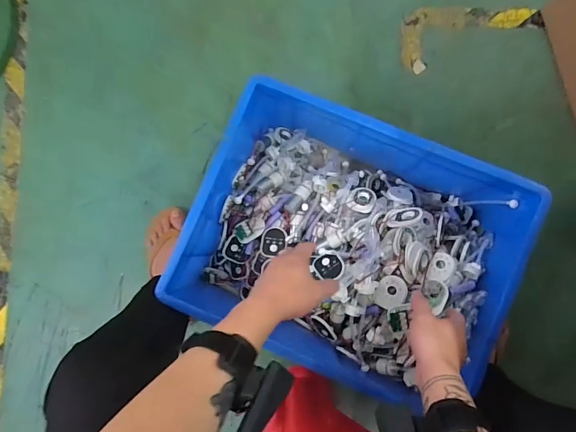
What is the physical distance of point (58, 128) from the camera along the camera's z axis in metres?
0.880

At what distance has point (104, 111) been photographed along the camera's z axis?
0.885m

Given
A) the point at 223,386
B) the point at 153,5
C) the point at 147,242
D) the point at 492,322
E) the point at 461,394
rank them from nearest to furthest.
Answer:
the point at 223,386
the point at 461,394
the point at 492,322
the point at 147,242
the point at 153,5

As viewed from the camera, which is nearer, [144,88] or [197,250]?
[197,250]

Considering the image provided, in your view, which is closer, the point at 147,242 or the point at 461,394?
the point at 461,394

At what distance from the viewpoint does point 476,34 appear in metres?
0.884

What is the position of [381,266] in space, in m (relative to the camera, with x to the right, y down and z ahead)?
(0.159, 0.086, 0.651)

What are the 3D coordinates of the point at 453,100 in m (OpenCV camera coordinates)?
(0.390, -0.272, 0.897)

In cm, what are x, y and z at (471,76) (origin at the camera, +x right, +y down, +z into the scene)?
(43.1, -32.7, 89.2)

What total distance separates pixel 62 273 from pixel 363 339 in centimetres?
69.9

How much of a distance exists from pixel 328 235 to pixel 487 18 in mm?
701

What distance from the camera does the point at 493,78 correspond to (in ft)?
2.942

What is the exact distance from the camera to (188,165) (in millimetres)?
880

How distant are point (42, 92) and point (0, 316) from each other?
0.544 m

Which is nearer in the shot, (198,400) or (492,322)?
(198,400)

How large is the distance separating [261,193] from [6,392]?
2.453 ft

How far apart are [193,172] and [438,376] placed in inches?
26.42

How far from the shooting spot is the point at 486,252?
703 mm

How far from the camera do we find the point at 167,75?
3.038 feet

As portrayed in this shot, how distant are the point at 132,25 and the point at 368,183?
70.5cm

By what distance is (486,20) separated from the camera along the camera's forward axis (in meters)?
0.932

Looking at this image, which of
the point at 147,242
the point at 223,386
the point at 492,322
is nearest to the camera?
the point at 223,386

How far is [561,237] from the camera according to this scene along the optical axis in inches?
36.53
